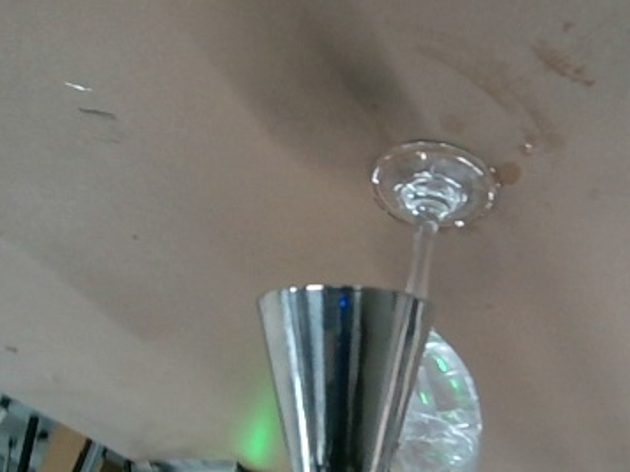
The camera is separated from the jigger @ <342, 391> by 13 centimetres.
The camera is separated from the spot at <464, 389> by 25 centimetres.
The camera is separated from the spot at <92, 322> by 62 centimetres.
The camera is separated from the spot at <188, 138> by 39 centimetres.
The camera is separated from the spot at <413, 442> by 28 centimetres.
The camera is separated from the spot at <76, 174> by 44 centimetres.
